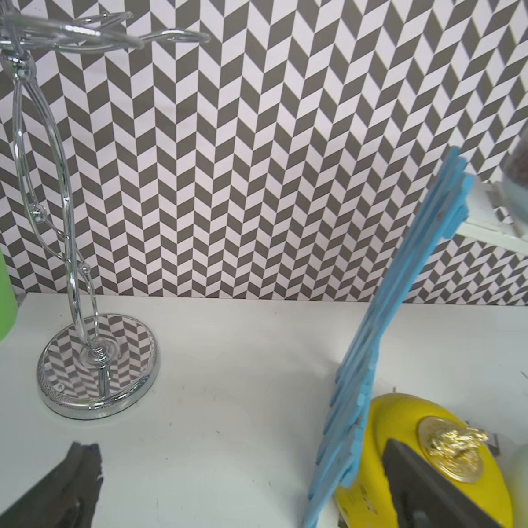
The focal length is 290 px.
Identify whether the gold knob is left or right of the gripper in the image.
Right.
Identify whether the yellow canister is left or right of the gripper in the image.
Right.
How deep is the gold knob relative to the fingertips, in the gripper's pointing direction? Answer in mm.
Around 100 mm.
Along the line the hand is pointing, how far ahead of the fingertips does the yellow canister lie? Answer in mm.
Around 126 mm.
